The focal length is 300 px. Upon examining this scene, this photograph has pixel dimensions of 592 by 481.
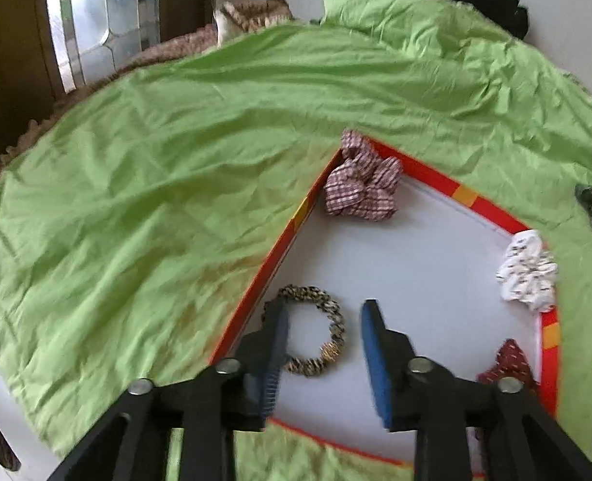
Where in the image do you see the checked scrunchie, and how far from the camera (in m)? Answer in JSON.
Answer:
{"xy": [363, 189], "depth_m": 0.234}

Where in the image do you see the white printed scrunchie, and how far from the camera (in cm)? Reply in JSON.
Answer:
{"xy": [527, 272], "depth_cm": 21.5}

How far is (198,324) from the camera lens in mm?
185

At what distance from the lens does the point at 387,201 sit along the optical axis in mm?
245

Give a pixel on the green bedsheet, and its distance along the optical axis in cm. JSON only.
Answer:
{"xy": [159, 179], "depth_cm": 23.5}

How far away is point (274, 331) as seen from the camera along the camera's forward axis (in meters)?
0.100

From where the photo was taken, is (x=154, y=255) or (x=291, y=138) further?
(x=291, y=138)

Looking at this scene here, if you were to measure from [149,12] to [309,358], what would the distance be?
3.239ft

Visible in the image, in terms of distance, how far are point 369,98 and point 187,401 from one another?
1.409 ft

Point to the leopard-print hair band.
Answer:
(311, 330)

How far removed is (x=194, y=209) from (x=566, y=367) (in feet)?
1.314

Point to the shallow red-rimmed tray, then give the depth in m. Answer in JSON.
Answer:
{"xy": [466, 197], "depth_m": 0.280}

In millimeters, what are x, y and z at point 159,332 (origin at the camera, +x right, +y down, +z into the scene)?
(-90, 60, 175)

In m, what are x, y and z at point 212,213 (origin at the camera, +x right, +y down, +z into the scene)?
(-0.068, -0.021, 0.234)

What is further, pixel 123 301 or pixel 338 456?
pixel 123 301

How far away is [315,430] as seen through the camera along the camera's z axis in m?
0.159

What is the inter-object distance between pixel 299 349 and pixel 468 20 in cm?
64.0

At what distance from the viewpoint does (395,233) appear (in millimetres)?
256

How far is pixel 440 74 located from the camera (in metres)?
0.397

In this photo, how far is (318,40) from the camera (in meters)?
0.428

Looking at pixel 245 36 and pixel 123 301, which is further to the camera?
pixel 245 36

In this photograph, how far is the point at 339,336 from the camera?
18.8cm
